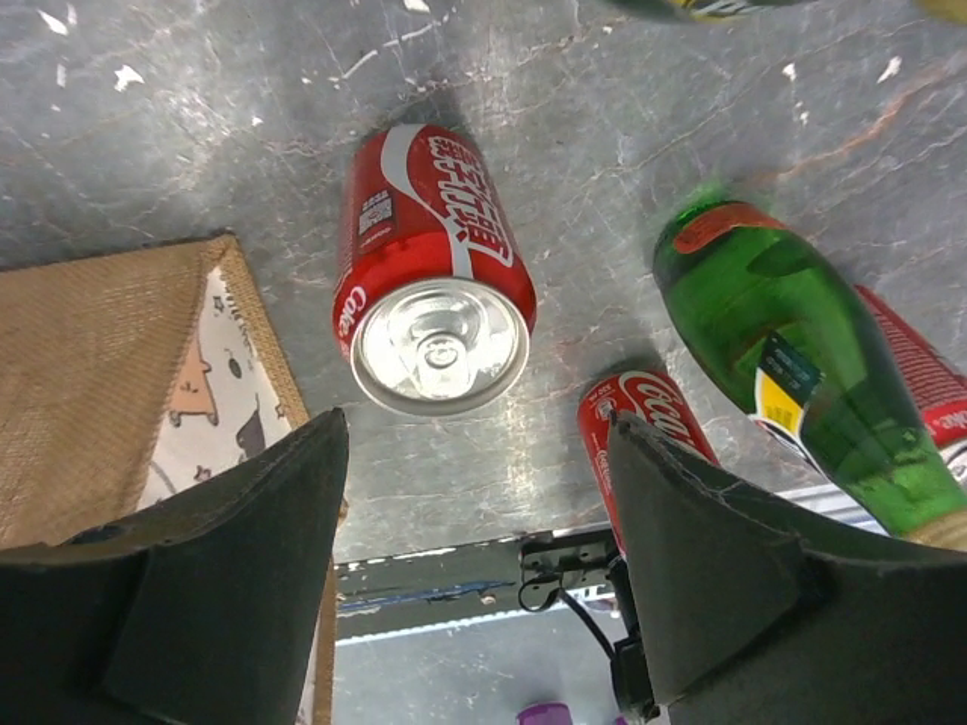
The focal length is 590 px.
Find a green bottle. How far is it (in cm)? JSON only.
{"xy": [771, 320], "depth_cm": 22.4}
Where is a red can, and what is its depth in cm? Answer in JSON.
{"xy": [650, 393], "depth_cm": 33.0}
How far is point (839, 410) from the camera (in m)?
0.201
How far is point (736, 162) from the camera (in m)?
0.276
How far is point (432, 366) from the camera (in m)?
0.180
